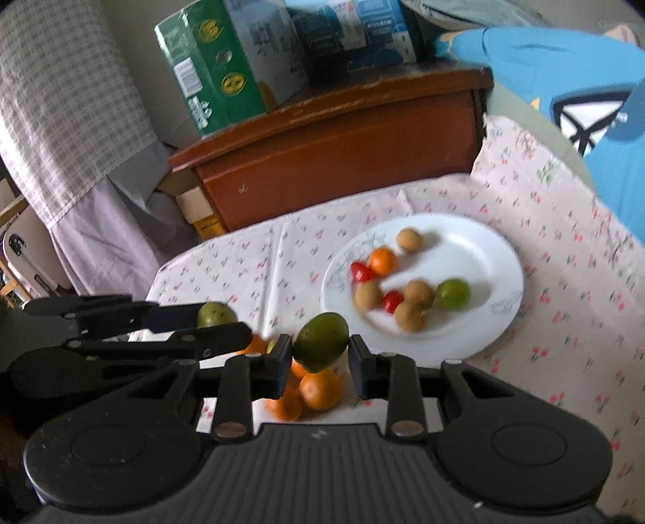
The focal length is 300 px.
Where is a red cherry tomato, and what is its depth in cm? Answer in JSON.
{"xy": [393, 299], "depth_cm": 26.9}
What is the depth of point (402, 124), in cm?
37.1
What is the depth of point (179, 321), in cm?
18.8
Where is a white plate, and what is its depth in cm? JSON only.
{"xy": [462, 248], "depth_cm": 30.5}
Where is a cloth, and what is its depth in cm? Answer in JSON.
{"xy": [569, 230], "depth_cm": 22.2}
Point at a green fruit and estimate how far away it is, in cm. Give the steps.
Location: (321, 342)
Edges: (300, 363), (343, 319)
Span in the image = √((343 - 300)² + (363 - 319)²) = 62 px
Real span ≈ 3.1 cm
Distance from the camera = focal length · real span / span in the image = 300 · 3.1 / 62 = 15.0 cm
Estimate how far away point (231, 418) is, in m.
0.061
